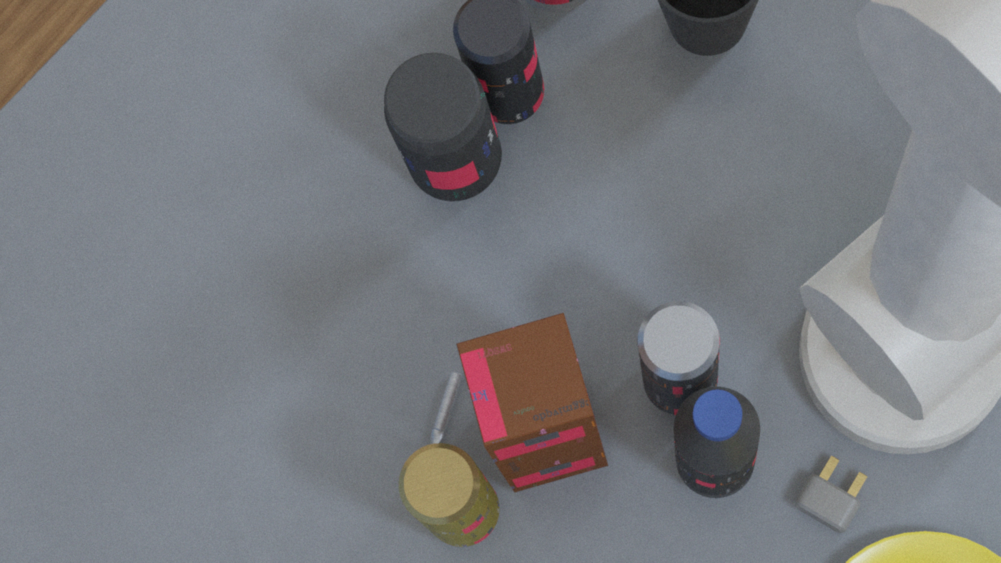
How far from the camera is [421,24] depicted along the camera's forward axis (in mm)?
1464

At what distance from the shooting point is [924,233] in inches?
37.86

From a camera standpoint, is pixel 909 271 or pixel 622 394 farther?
pixel 622 394

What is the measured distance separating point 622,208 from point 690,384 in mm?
196

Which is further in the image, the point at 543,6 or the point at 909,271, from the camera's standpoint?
the point at 543,6

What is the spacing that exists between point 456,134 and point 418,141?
2.6cm

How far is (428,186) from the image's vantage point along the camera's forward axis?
1.40 meters

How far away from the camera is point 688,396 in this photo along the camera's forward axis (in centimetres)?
124.7

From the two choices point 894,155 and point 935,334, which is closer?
point 935,334

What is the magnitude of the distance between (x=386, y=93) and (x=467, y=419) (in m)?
0.24

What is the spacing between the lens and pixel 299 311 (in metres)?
1.42

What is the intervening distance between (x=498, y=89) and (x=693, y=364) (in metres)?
0.26

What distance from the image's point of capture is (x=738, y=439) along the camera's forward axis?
3.980ft

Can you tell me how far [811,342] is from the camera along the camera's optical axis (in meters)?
1.34

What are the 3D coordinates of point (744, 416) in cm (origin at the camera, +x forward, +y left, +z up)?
(121.6, -15.4, -8.5)

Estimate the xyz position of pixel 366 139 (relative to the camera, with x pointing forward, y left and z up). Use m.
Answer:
(1.445, 0.100, 0.106)

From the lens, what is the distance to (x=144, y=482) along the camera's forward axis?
4.583ft

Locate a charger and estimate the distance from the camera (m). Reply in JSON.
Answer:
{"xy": [829, 499], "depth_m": 1.323}
